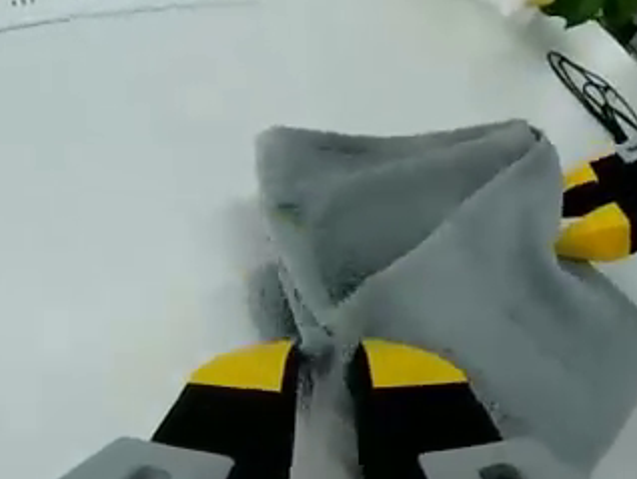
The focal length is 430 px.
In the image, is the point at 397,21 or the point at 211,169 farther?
the point at 397,21

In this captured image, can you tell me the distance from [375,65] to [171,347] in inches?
9.83

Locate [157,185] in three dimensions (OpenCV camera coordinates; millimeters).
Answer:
(-71, -21, 176)

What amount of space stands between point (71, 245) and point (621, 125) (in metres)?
0.725

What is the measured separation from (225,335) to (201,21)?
0.202m

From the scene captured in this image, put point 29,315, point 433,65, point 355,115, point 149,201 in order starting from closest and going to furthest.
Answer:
point 29,315, point 149,201, point 355,115, point 433,65

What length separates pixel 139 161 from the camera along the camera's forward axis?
0.581 feet

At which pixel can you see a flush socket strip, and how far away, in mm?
(19,9), 182 mm

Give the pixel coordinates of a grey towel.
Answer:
[469, 255]

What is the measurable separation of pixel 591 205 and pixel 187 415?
24.4cm

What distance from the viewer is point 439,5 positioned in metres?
0.450

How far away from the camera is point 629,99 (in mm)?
686

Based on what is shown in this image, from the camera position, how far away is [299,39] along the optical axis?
27.7 centimetres

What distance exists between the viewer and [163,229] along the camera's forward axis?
0.547 ft

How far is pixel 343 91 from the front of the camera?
10.41 inches

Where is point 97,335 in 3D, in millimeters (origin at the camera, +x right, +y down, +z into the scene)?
(-78, 38, 135)

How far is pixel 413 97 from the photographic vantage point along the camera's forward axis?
29.6 centimetres

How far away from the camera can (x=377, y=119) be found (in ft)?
0.864

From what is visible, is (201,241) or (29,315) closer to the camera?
(29,315)
